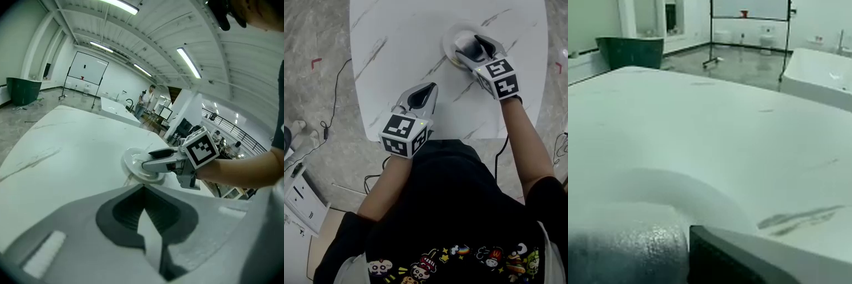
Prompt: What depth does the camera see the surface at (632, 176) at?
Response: 18 cm from the camera.

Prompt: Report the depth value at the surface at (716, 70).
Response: Depth: 333 cm.

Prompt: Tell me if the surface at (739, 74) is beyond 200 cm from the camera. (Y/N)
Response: Y

